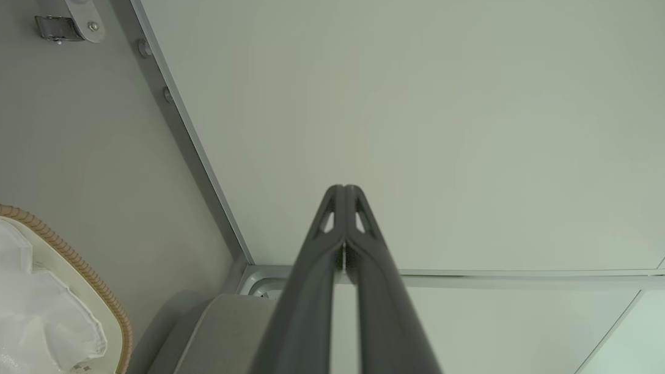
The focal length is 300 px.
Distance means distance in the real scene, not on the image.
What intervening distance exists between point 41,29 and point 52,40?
2.3cm

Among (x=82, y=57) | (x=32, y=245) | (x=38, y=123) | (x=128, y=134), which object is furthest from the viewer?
(x=128, y=134)

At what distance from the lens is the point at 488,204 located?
2.221ft

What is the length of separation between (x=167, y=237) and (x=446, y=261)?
27.80 inches

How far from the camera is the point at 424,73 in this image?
52.6cm

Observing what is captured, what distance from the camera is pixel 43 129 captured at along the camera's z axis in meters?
0.43

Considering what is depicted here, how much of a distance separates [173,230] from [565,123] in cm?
84.8

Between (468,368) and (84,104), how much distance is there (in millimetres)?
1372

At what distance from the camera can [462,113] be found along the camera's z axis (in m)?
0.56

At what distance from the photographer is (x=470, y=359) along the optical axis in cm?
105.8

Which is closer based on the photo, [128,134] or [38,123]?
[38,123]

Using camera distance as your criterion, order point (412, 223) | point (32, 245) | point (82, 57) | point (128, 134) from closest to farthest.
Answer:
point (32, 245) < point (82, 57) < point (128, 134) < point (412, 223)

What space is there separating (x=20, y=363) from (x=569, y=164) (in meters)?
0.93

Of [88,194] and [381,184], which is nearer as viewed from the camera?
[88,194]

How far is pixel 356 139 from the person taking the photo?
0.63 metres

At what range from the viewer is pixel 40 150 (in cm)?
42.5

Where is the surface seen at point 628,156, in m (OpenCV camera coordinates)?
(0.577, -0.059, 0.553)

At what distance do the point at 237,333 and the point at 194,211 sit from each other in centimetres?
33.0

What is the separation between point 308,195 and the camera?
73.2cm

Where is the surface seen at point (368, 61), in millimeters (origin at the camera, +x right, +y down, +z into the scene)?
(66, -226, 528)

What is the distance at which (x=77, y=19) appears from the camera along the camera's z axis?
414 millimetres

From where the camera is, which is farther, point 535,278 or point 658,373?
point 658,373

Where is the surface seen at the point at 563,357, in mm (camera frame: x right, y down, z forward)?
(791, 585, 989)
